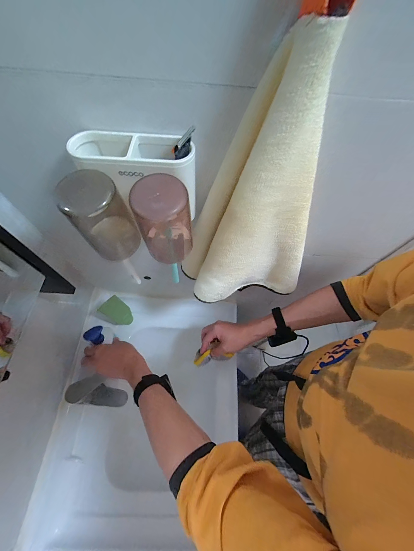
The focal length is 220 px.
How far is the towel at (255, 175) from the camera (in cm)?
32.6
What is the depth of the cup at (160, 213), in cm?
28.8
